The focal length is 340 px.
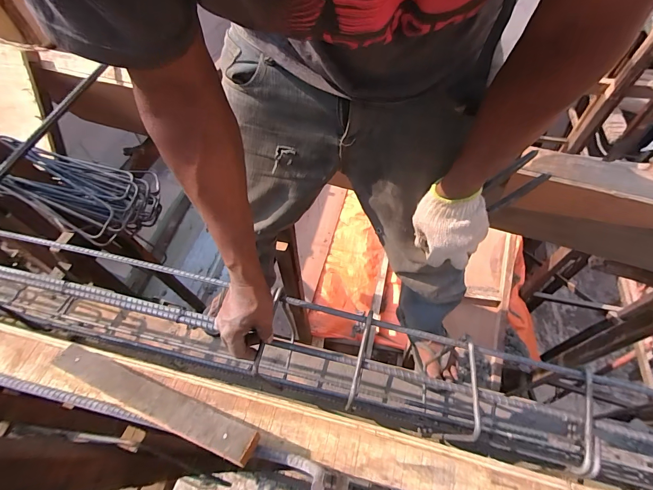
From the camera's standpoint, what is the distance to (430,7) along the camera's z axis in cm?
24.1

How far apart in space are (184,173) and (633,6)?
1.328 feet

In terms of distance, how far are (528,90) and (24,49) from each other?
1.305m

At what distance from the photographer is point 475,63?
391mm

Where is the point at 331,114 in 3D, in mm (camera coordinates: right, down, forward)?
(6, -181, 467)

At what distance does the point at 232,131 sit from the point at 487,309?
1.769 metres

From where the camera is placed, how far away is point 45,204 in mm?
901

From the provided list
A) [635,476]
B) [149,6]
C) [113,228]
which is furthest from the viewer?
[113,228]

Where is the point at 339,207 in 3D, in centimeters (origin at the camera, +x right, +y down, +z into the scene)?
(9.5, -27.8, 246.9)

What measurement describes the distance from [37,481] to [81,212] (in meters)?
0.790

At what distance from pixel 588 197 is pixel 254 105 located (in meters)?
0.723

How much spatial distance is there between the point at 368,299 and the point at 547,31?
1.960 m

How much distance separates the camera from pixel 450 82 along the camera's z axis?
15.99 inches

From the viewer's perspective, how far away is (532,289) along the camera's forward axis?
2.154 metres

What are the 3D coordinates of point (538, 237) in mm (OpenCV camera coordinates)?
(643, -23, 1022)

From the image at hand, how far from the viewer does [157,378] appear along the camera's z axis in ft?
1.670

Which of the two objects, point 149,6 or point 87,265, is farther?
point 87,265

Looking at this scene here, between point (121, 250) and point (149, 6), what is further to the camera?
point (121, 250)

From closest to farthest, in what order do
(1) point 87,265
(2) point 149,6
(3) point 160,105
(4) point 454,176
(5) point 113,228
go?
(2) point 149,6 → (3) point 160,105 → (4) point 454,176 → (5) point 113,228 → (1) point 87,265

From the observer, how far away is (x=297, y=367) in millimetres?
892

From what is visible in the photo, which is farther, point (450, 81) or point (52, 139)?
point (52, 139)

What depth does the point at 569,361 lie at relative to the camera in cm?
148.3

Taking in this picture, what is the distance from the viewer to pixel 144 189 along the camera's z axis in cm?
98.4
